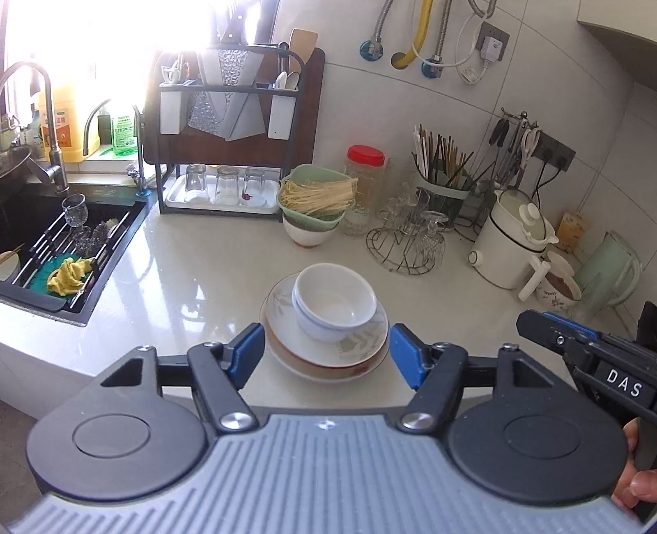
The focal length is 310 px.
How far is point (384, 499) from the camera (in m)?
0.038
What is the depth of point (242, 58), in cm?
46.0
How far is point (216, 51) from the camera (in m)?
0.440
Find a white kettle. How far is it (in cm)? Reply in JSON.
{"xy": [512, 242], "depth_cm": 61.2}
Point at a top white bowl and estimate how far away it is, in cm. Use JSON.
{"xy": [334, 295], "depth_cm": 48.6}
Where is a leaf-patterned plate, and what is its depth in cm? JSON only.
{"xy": [364, 341], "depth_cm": 43.1}
